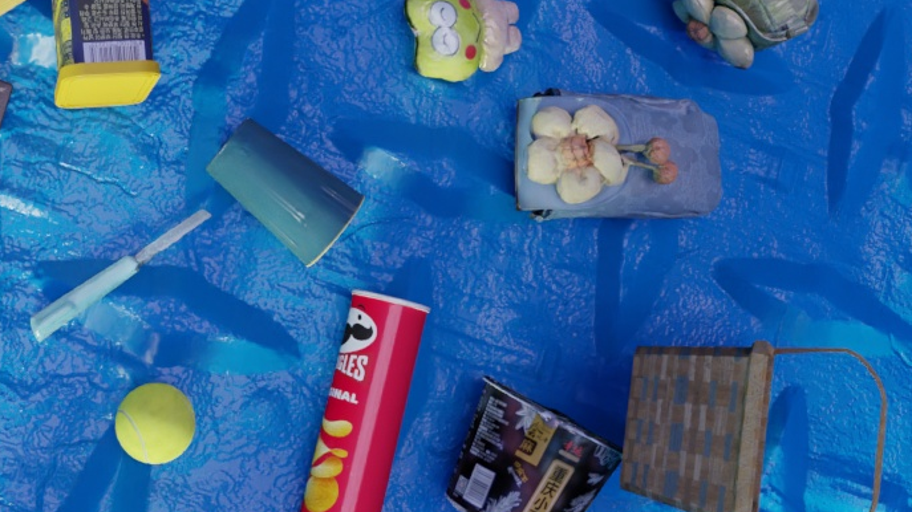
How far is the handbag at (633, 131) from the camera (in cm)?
108.2
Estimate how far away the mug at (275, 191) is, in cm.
103.4
